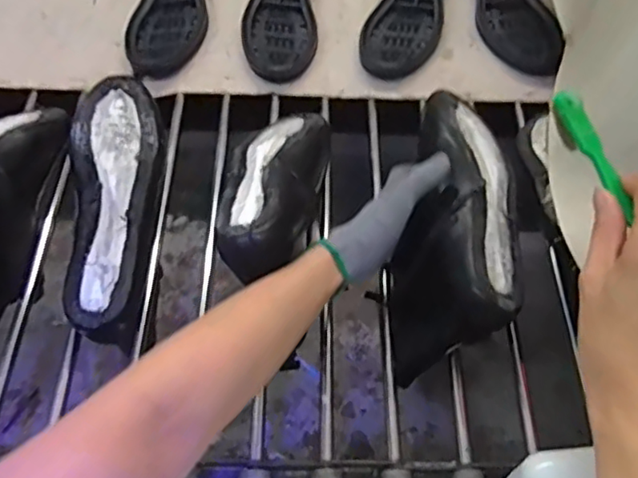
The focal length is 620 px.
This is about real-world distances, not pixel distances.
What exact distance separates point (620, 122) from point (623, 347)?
0.236 m

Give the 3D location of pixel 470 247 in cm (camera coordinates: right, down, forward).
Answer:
(12.5, 0.7, 49.7)

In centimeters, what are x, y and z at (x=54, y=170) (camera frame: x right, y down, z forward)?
(-28.0, -7.3, 67.5)

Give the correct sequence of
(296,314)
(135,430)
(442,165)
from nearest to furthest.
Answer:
(135,430) → (296,314) → (442,165)

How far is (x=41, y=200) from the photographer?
66.8 cm

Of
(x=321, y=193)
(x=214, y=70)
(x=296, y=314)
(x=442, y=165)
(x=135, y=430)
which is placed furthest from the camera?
(x=214, y=70)

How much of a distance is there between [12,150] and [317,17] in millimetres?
405

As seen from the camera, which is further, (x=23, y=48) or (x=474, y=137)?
(x=23, y=48)

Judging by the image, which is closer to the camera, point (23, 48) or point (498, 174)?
point (498, 174)

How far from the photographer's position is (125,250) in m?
0.568

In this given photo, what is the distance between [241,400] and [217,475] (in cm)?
14.6

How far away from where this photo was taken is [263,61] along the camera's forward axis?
29.70 inches

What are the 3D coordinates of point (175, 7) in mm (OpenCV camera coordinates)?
(-185, -301, 813)

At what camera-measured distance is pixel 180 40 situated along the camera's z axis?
2.576 feet

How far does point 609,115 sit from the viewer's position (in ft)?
1.516

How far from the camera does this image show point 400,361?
563mm

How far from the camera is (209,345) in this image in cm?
39.3

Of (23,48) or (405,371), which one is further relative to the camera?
(23,48)

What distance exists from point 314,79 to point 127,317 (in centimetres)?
35.5

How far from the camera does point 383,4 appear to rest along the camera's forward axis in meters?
0.789

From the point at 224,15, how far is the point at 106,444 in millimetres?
622

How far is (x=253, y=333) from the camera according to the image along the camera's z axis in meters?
0.414

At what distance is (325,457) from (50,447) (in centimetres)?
25.1
